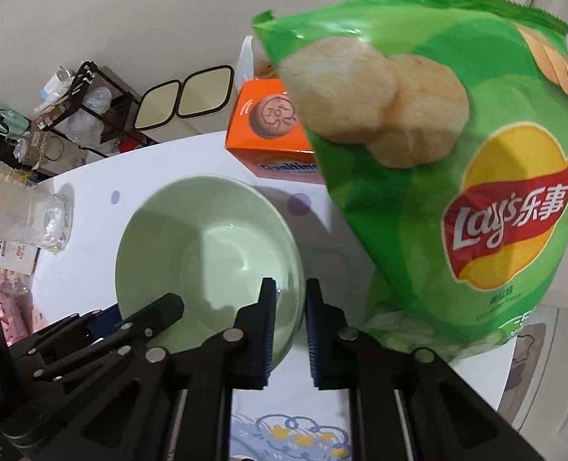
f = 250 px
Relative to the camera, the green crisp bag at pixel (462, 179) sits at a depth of 55 mm.
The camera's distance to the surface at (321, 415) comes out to 149 mm.
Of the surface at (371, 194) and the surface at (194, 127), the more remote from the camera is the surface at (194, 127).
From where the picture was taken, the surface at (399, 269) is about 72 mm away.
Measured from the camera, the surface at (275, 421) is 156 mm away.
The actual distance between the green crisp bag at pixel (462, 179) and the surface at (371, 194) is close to 27 mm.
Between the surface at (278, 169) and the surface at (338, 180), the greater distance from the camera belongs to the surface at (278, 169).
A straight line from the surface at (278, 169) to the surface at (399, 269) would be 101 mm long.
